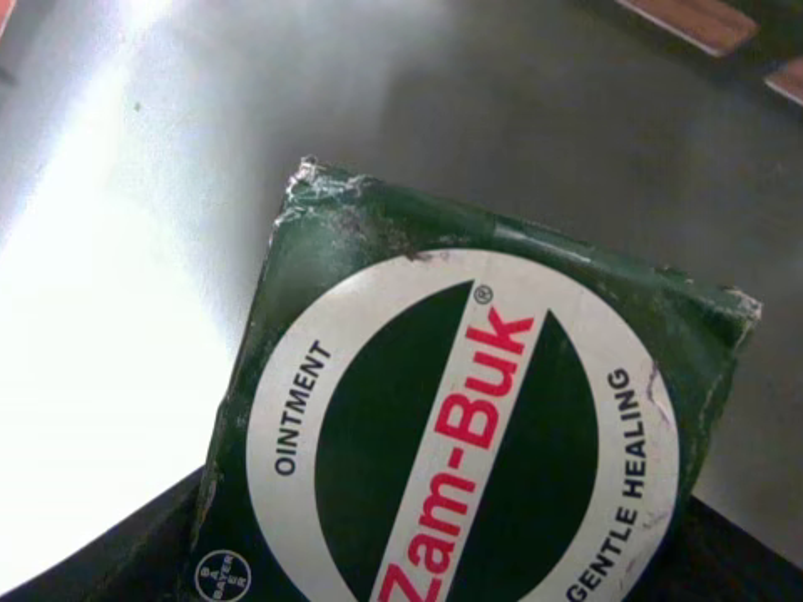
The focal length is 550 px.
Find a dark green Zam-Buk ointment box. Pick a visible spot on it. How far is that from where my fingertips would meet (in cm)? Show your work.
Where the fingertips would meet: pixel (411, 494), depth ≈ 9.5 cm
Dark green Zam-Buk ointment box: pixel (474, 402), depth ≈ 7.0 cm
Forward = object depth − fingertip depth = 7.0 − 9.5 = -2.5 cm
Right of the fingertips ≈ 0.8 cm
Down from the fingertips ≈ -2.1 cm
Distance = √(forward² + right² + down²) = √((-2.5)² + 0.8² + (-2.1)²) = 3.4 cm
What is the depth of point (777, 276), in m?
0.128
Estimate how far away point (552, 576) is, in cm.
7.1
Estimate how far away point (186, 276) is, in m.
0.134
